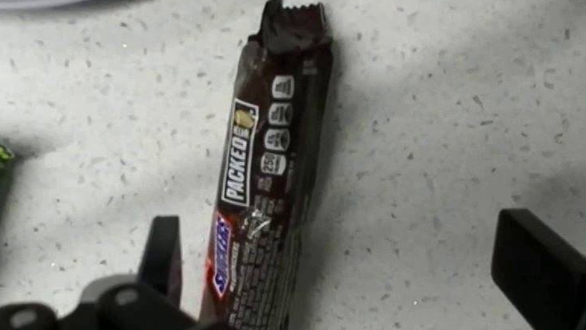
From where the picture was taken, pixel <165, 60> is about 0.205 meters away.
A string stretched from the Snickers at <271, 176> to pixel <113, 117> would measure 0.065 meters.
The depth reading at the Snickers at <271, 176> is 0.190 meters.
